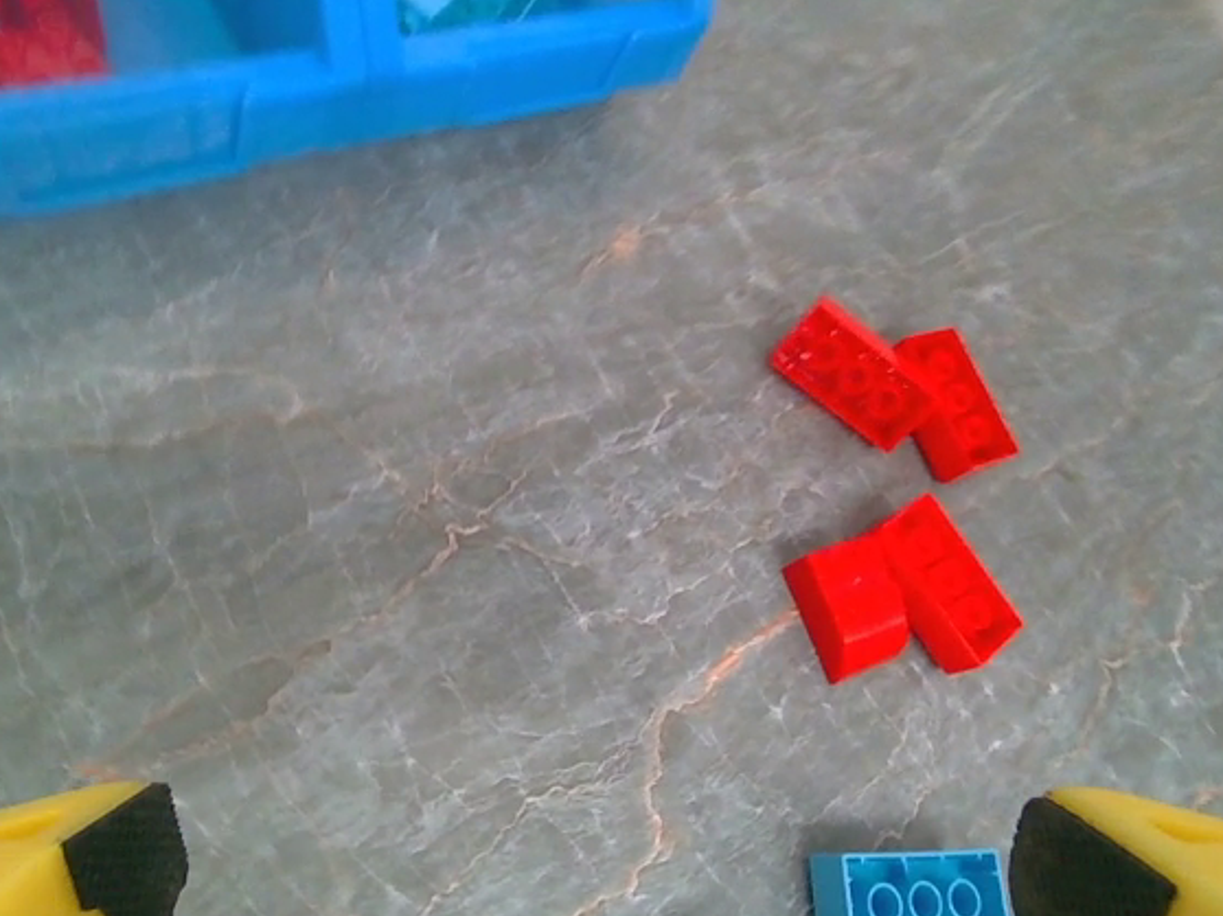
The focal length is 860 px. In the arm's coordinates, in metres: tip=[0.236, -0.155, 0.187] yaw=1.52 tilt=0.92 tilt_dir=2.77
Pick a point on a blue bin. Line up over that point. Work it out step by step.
Blue bin: pixel (235, 77)
Spot straight below the gripper: (370, 859)
Gap right in the image ≈ -0.069 m
Gap up in the image ≈ 0.216 m
Image right, in the arm's axes = (cos(yaw), sin(yaw)) = (cos(1.52), sin(1.52)) = (0.051, 0.999)
Image up, in the arm's axes = (-sin(yaw), cos(yaw)) = (-0.999, 0.051)
Move = gap right · image right + gap up · image up = -0.069 · (0.051, 0.999) + 0.216 · (-0.999, 0.051) = (-0.219, -0.058) m
Goal = tip + move = (0.236, -0.155) + (-0.219, -0.058) = (0.017, -0.213) m
Distance to move = √((-0.219)² + (-0.058)²) = 0.227 m
Lined up before moving (within 0.02 m)? 0.227 ≥ 0.02, so no
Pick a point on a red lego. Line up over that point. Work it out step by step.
Red lego: pixel (833, 358)
Spot straight below the gripper: (370, 859)
Gap right in the image ≈ 0.164 m
Gap up in the image ≈ 0.190 m
Image right, in the arm's axes = (cos(yaw), sin(yaw)) = (cos(1.52), sin(1.52)) = (0.051, 0.999)
Image up, in the arm's axes = (-sin(yaw), cos(yaw)) = (-0.999, 0.051)
Move = gap right · image right + gap up · image up = 0.164 · (0.051, 0.999) + 0.190 · (-0.999, 0.051) = (-0.181, 0.174) m
Goal = tip + move = (0.236, -0.155) + (-0.181, 0.174) = (0.055, 0.019) m
Distance to move = √((-0.181)² + 0.174²) = 0.251 m
Lined up before moving (within 0.02 m)? 0.251 ≥ 0.02, so no
